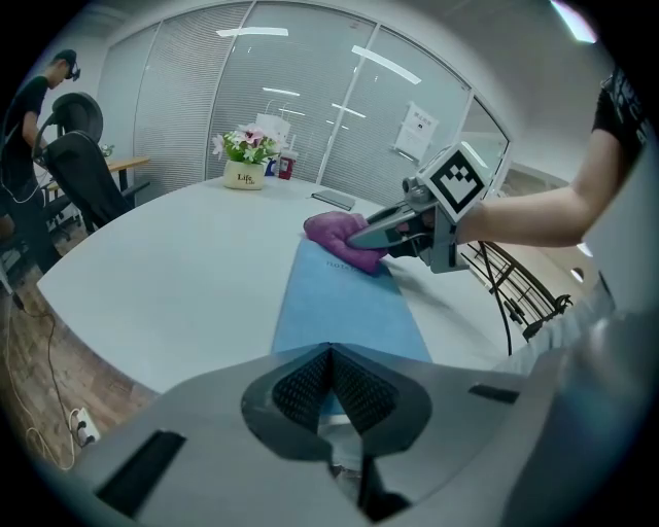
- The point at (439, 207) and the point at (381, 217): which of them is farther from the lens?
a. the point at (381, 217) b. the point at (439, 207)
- a.
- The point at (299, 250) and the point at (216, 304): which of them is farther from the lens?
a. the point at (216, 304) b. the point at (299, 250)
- b.
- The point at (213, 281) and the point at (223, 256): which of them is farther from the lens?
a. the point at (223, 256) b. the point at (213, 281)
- a.
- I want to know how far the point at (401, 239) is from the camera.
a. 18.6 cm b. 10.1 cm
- a.
